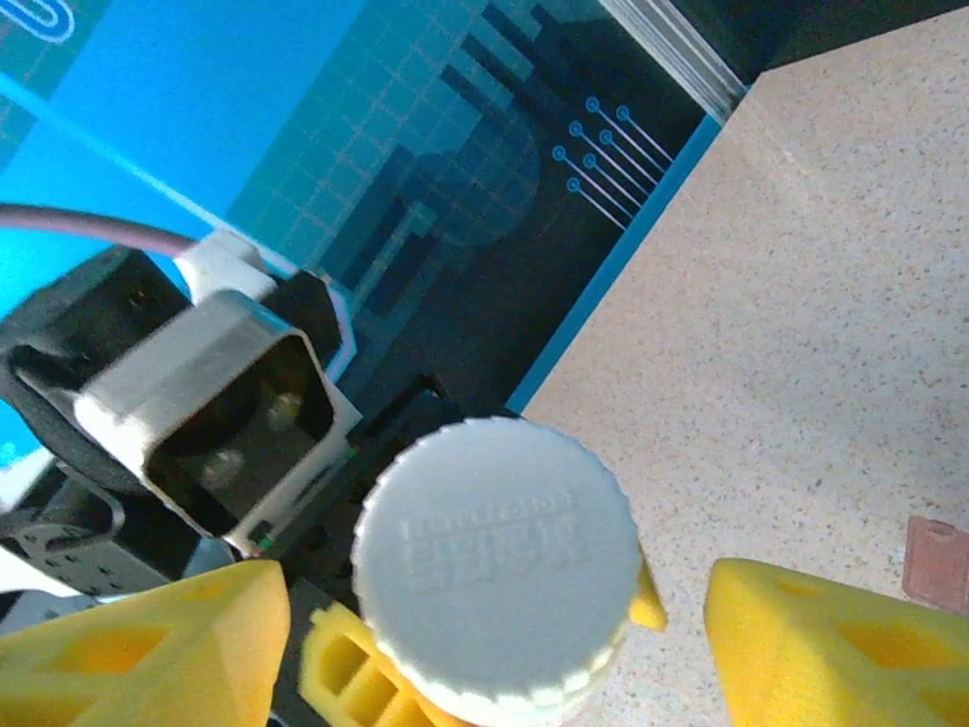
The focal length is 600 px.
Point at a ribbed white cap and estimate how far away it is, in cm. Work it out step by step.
Position in the image: (495, 549)
Endpoints: (362, 515), (626, 622)
Size in pixels = √((626 - 362)² + (622 - 515)²) = 285 px
True size ≈ 4.0 cm
Distance = focal length · true size / size in pixels = 600 · 4.0 / 285 = 8.4 cm
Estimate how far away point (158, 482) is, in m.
0.12
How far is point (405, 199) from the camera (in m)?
0.71
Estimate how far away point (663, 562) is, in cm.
42.3
